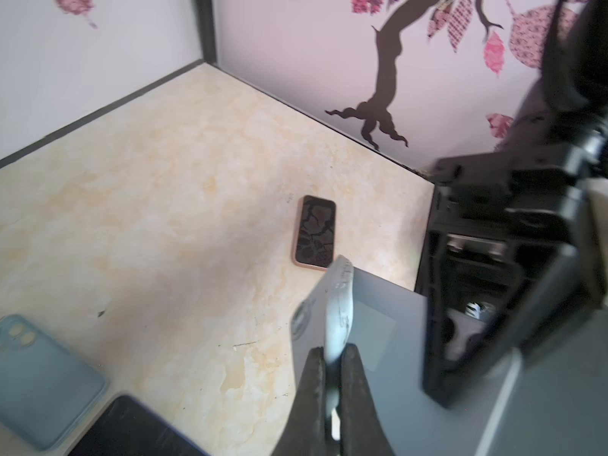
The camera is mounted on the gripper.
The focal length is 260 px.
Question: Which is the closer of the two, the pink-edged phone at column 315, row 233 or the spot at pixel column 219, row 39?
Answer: the pink-edged phone at column 315, row 233

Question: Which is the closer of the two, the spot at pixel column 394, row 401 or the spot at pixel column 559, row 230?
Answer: the spot at pixel column 559, row 230

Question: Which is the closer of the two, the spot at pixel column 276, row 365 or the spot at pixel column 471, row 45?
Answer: the spot at pixel column 276, row 365

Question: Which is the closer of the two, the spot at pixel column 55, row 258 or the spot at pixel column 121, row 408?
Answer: the spot at pixel column 121, row 408

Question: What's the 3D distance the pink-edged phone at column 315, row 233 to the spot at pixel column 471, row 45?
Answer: around 18.7 in

